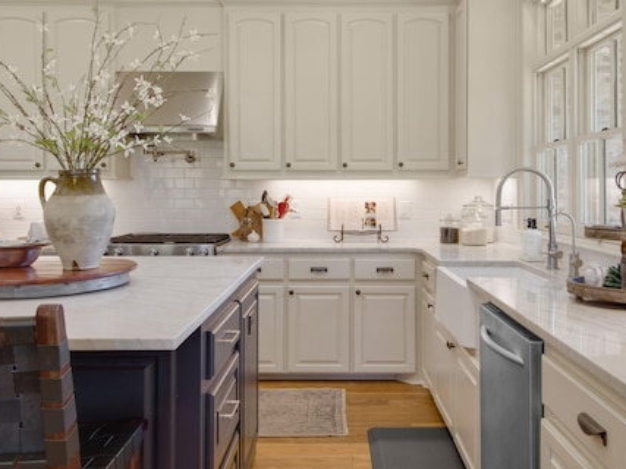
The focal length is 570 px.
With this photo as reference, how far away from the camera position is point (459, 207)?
430 cm

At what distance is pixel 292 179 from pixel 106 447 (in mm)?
2978

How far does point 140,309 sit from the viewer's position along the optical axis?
1.54 m

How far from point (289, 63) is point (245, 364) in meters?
2.38

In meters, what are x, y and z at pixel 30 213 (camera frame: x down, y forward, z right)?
(-0.17, 4.48, -2.19)

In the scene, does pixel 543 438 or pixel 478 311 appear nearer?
pixel 543 438

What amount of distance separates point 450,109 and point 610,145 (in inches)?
57.9

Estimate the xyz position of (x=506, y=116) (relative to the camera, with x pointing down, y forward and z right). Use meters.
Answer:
(-0.79, 3.71, 1.29)

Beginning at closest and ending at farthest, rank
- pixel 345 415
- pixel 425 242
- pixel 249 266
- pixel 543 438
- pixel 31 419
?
1. pixel 31 419
2. pixel 543 438
3. pixel 249 266
4. pixel 345 415
5. pixel 425 242

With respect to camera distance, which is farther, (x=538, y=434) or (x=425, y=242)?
(x=425, y=242)

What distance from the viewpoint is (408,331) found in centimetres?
378

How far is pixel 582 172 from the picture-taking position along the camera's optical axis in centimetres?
294

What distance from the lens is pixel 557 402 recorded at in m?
1.44

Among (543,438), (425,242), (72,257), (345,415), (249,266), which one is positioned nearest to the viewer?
(543,438)

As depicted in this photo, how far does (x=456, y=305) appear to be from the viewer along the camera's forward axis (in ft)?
8.07

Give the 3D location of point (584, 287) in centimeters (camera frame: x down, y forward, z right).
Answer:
(17, 181, 87)

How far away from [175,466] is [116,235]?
3.22 metres

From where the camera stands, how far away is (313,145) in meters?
4.00

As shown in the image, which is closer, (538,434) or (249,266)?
(538,434)

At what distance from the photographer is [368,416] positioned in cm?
329

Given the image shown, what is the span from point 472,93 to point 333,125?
0.97m

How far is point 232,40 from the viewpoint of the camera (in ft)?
13.0

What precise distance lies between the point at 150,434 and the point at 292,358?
2.48 m
